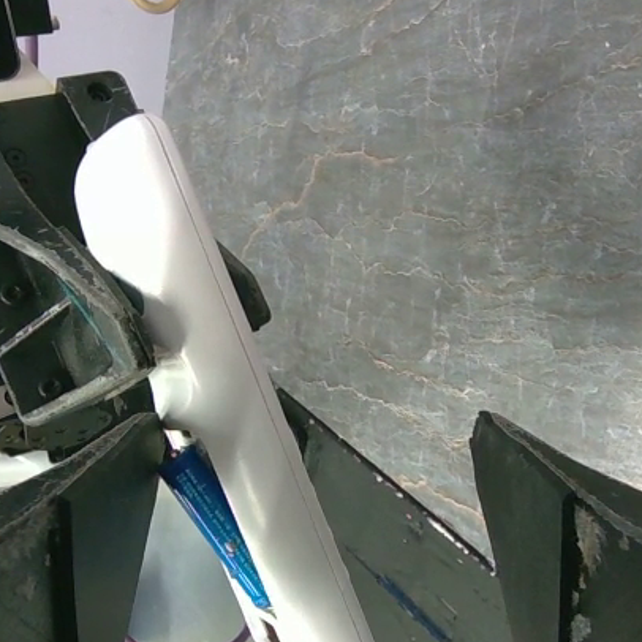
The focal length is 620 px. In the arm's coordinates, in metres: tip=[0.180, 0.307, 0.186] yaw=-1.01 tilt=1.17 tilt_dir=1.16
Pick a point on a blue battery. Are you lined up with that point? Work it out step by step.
Blue battery: at (209, 516)
Spot straight below the gripper: (315, 426)
Gap right in the picture ≈ -0.010 m
Gap up in the picture ≈ -0.020 m
Picture right, in the arm's axes = (cos(yaw), sin(yaw)) = (cos(-1.01), sin(-1.01)) = (0.532, -0.847)
Picture up, in the arm's axes = (-sin(yaw), cos(yaw)) = (0.847, 0.532)
Move = gap right × picture right + gap up × picture up = -0.010 × (0.532, -0.847) + (-0.020) × (0.847, 0.532) = (-0.022, -0.002) m
Target = tip + move = (0.180, 0.307) + (-0.022, -0.002) = (0.158, 0.305) m
Distance to move = √((-0.022)² + (-0.002)²) = 0.022 m
Lined up (within 0.02 m)? 0.022 ≥ 0.02, so no
